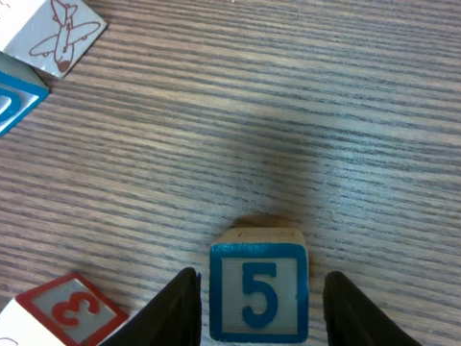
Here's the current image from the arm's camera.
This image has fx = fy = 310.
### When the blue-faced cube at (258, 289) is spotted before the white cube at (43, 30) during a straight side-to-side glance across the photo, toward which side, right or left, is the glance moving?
left

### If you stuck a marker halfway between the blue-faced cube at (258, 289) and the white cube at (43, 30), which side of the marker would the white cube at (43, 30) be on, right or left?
left

